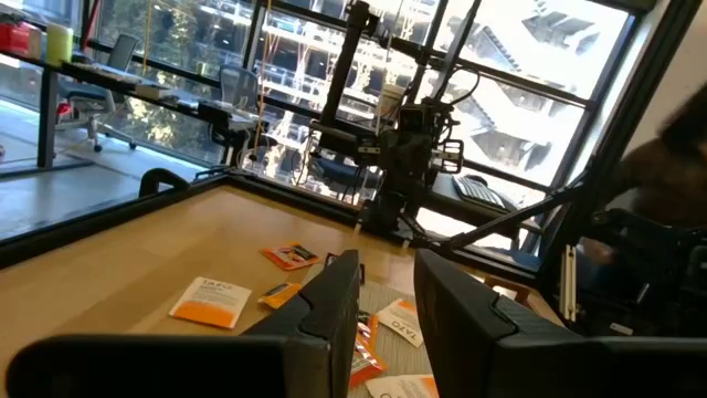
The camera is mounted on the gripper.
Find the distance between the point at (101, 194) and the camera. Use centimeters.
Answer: Approximately 219.7 cm
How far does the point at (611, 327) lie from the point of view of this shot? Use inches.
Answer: Approximately 29.0 in
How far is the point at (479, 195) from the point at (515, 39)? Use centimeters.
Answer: Approximately 261.4 cm
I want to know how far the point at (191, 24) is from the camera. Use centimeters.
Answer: Approximately 324.9 cm
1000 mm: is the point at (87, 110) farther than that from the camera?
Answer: Yes
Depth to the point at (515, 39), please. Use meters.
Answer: Approximately 3.141 m
